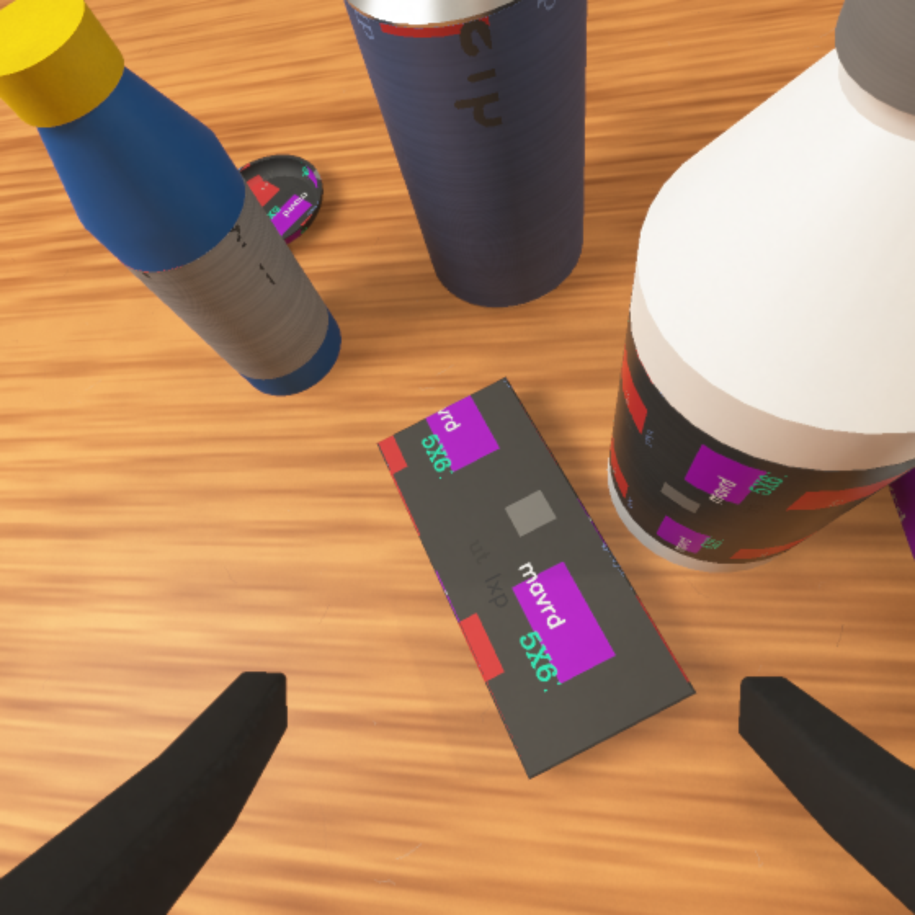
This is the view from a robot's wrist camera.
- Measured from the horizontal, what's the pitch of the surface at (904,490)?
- 87 deg
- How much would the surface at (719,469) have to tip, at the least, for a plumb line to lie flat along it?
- 0 deg
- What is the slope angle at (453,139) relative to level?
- 90 deg
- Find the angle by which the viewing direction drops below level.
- 66 deg
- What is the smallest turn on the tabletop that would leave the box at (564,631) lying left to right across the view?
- 65 deg
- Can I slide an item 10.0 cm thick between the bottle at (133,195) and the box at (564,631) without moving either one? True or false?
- false
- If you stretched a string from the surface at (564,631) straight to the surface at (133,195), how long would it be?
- 17.4 cm
